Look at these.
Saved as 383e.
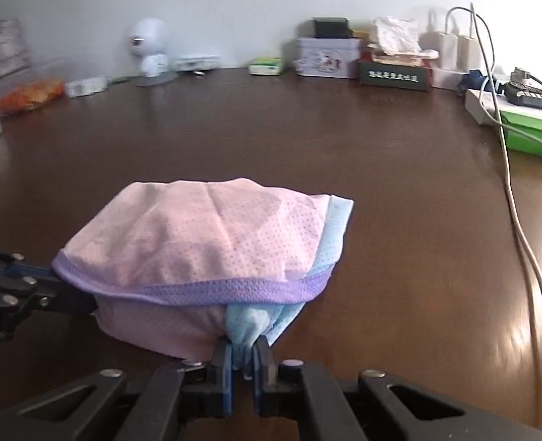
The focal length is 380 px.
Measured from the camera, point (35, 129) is 0.542 metres away.
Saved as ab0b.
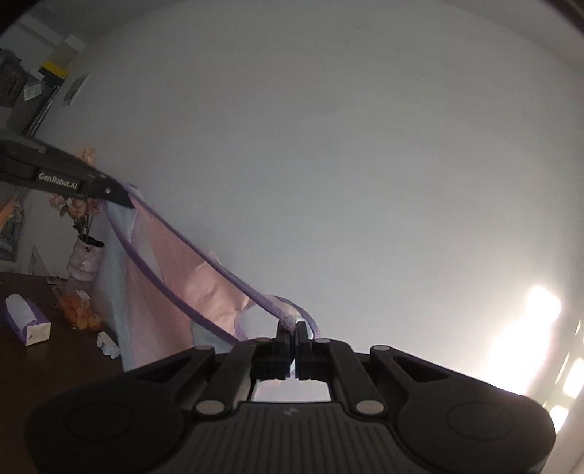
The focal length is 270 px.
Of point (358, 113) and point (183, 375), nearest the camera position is point (183, 375).
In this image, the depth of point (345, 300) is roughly 0.630 metres.
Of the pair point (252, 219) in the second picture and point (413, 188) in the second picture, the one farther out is point (252, 219) in the second picture.
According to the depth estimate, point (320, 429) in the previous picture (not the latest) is 0.061 metres from the camera.
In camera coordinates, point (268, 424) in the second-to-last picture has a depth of 0.141 metres.
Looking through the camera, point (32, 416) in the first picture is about 0.058 metres away.
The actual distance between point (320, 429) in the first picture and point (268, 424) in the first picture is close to 0.094 metres.
